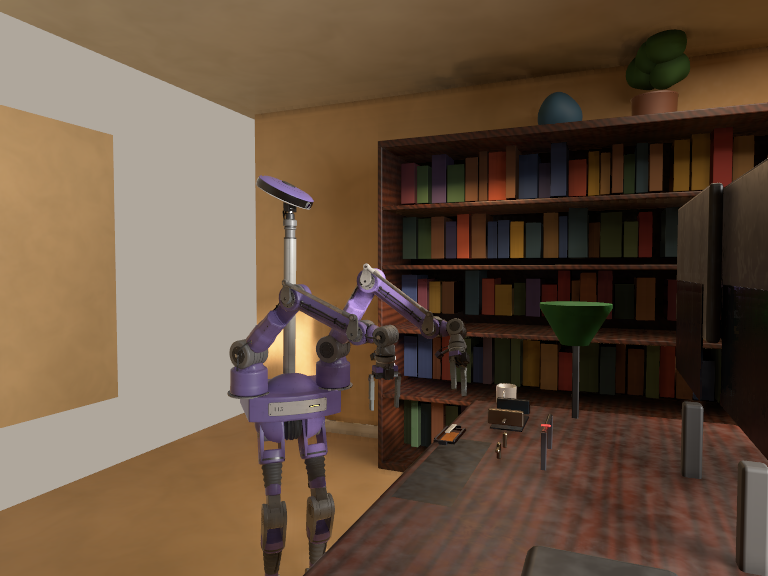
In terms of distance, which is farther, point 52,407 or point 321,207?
point 52,407

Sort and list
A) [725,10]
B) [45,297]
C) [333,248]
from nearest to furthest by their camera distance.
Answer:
[725,10]
[333,248]
[45,297]

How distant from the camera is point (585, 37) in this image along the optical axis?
3.145 meters

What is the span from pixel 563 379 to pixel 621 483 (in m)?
2.078

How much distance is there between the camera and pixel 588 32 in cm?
307.8

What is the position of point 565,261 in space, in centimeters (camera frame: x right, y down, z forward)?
(127.5, -18.6, 373.8)

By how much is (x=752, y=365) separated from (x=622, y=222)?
2794mm

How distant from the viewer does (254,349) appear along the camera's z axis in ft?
6.803

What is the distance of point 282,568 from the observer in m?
2.465

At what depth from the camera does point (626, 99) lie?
3582 mm

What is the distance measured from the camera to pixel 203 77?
12.467 feet

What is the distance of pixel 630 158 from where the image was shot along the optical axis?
333.6cm

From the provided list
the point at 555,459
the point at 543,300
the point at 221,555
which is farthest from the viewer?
the point at 543,300

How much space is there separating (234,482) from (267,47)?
9.063 feet

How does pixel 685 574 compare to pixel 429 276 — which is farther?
pixel 429 276

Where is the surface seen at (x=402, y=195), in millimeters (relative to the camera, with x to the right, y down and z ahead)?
(134, -671, 3860)

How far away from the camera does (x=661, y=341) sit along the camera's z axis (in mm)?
2992

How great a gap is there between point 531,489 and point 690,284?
719mm

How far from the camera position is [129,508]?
308.1cm

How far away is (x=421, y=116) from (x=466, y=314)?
1.600m

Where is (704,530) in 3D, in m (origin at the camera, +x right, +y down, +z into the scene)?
(0.733, 0.554, 1.217)

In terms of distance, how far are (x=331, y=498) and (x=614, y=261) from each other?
251.2 centimetres

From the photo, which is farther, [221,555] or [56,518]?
[56,518]
